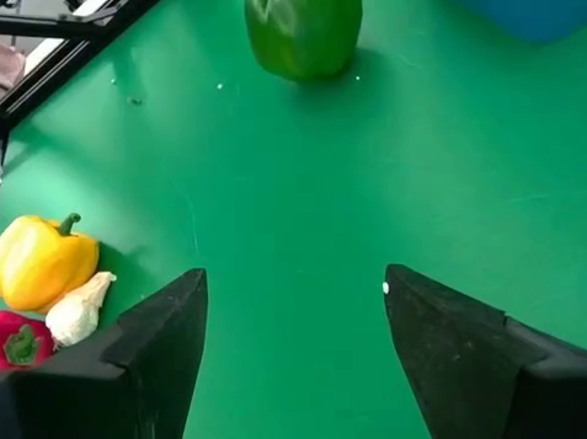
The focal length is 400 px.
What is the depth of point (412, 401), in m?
0.191
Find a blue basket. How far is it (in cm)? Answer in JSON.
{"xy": [540, 19], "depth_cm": 22.1}
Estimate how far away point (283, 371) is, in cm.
23.2
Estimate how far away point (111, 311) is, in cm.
33.6
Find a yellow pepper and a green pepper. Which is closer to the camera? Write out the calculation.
Yellow pepper: pixel (42, 262), depth ≈ 32.0 cm
Green pepper: pixel (302, 27), depth ≈ 26.7 cm
Depths: 26.7 < 32.0
Closer: green pepper
